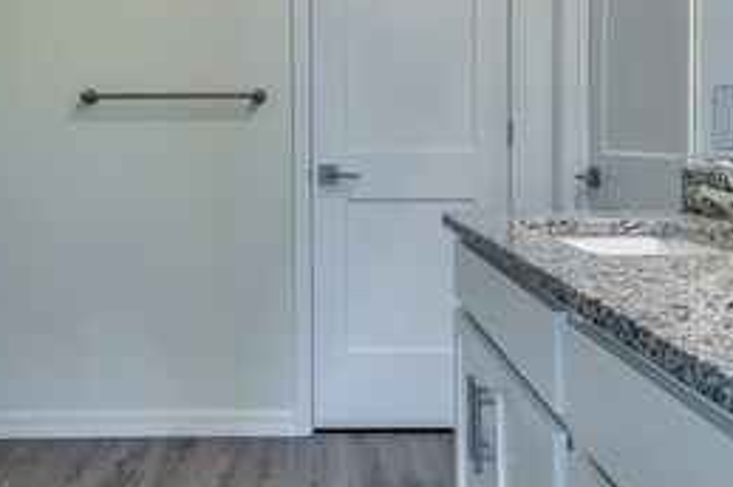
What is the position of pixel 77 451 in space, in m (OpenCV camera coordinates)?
(-0.91, 0.64, 2.58)

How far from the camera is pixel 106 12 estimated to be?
2465mm

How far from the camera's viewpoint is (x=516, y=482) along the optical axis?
128 cm

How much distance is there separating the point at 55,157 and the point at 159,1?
61 centimetres

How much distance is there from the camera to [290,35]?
2.52 metres

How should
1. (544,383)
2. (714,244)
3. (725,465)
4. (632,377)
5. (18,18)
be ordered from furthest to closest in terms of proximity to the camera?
(18,18) > (714,244) > (544,383) > (632,377) > (725,465)

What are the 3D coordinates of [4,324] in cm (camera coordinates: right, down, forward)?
(-119, 25, 261)

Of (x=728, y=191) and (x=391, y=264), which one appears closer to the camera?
(x=728, y=191)

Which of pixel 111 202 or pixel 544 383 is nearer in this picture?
pixel 544 383

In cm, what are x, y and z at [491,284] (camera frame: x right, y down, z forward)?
(21, 6, 138)

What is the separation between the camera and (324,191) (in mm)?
2642

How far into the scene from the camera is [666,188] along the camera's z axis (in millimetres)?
1999

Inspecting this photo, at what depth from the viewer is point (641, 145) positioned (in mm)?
2141

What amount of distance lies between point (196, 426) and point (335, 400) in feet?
1.51

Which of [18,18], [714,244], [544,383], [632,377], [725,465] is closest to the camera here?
[725,465]

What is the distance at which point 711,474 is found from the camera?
68cm

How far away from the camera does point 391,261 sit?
8.86ft

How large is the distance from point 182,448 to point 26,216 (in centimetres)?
90

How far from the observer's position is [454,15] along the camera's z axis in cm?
257

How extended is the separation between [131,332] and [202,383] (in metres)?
0.29

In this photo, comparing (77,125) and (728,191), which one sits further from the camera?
(77,125)

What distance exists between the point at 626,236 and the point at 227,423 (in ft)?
5.18

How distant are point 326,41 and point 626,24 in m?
0.93
